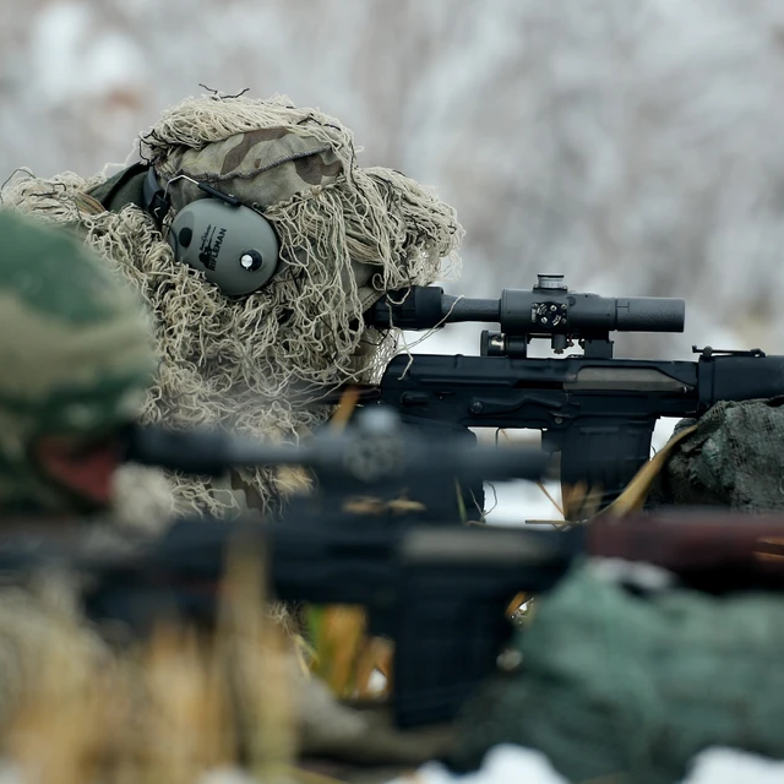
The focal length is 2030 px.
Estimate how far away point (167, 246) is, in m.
2.110
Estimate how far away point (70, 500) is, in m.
1.522
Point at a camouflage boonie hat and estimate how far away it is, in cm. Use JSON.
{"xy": [301, 188], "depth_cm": 210.2}
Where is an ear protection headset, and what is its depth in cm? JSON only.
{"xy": [217, 237], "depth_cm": 207.5}
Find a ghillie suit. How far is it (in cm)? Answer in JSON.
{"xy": [295, 305], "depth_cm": 211.7}
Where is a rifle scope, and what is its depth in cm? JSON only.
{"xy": [534, 311], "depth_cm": 230.3}
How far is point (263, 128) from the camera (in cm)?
209.9
